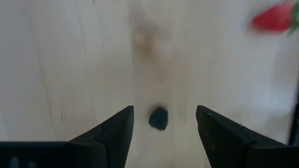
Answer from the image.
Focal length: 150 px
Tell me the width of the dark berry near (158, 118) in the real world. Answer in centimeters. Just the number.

2.3

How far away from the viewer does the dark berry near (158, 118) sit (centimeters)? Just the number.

18.2

